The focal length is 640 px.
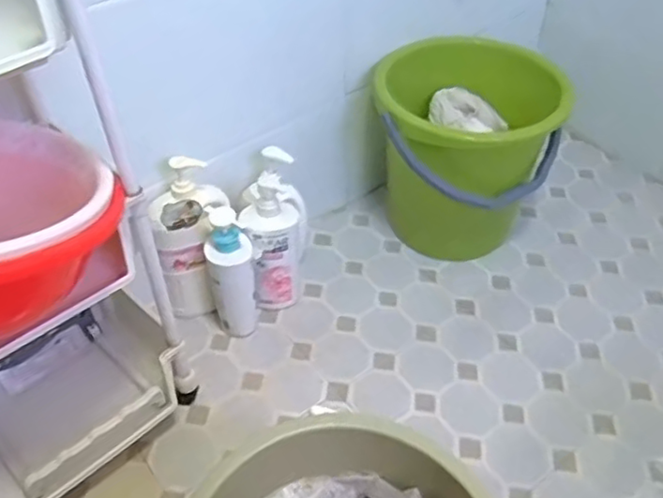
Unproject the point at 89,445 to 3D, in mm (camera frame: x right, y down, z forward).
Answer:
(-324, 263, 855)

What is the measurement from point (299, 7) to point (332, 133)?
0.820 ft

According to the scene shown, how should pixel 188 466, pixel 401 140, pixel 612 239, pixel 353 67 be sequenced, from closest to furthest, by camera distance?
1. pixel 188 466
2. pixel 401 140
3. pixel 353 67
4. pixel 612 239

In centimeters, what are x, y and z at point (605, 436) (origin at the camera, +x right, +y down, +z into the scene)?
(41.7, 28.6, 98.0)

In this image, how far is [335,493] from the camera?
70.2cm

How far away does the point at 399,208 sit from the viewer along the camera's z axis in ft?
4.194

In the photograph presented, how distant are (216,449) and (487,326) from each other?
0.500m

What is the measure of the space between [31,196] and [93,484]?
425 mm

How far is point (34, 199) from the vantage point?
30.59 inches

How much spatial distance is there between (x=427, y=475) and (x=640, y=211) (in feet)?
2.858

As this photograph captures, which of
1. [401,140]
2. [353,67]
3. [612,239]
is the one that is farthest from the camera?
[612,239]

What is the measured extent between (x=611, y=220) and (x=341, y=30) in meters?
0.670

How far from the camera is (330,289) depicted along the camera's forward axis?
1.178 m

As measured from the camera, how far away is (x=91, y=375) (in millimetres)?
981

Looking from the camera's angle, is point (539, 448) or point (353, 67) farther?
point (353, 67)

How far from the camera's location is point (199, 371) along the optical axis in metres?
1.031

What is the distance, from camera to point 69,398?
954 mm

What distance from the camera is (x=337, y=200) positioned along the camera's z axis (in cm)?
131.0

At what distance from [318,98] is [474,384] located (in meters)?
0.587

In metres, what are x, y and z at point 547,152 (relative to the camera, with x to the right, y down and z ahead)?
(0.372, -0.167, 1.107)

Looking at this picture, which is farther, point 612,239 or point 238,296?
point 612,239

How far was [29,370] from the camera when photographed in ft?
3.135
